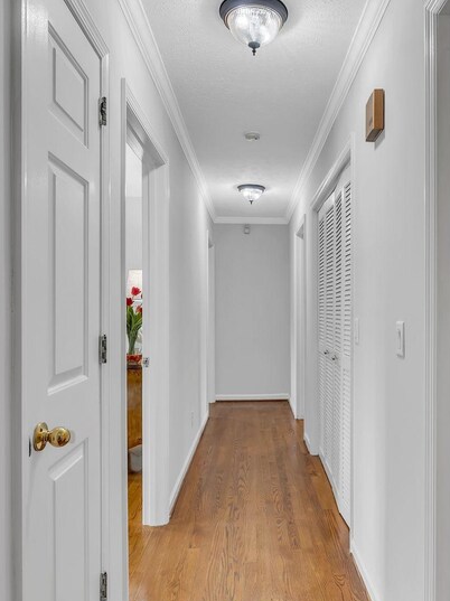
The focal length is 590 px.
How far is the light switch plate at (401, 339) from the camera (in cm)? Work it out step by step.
Edges: (400, 320), (400, 358)
Physical size ~ 12.4 cm
Size in the image = 358 - 320 = 38 px
Distance from the camera = focal length * physical size / size in the image = 590 * 12.4 / 38 = 192.5 cm
